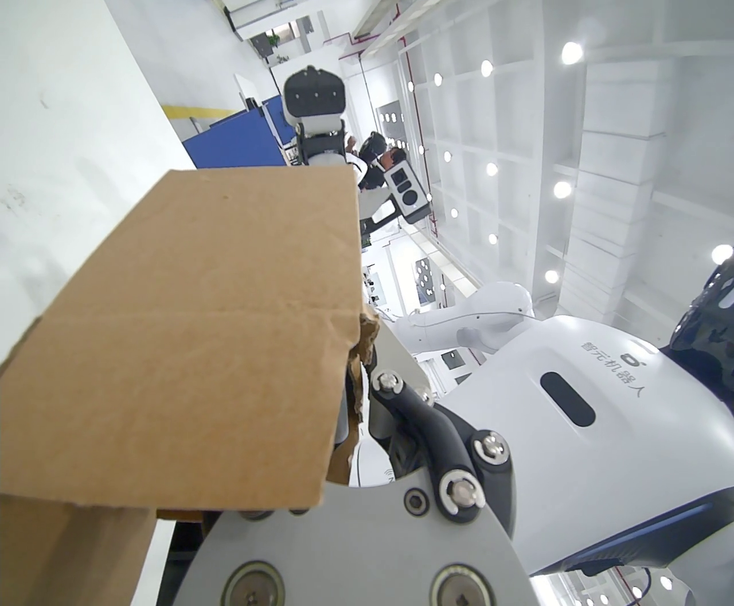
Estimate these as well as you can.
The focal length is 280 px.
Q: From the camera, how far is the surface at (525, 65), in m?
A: About 4.246 metres
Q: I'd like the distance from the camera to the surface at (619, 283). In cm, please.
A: About 472.4 centimetres
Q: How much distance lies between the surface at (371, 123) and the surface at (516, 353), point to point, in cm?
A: About 785.2 centimetres
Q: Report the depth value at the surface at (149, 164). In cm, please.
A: About 39.7 centimetres
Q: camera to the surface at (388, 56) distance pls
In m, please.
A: About 6.123 metres
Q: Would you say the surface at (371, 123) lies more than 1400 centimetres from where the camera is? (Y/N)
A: N
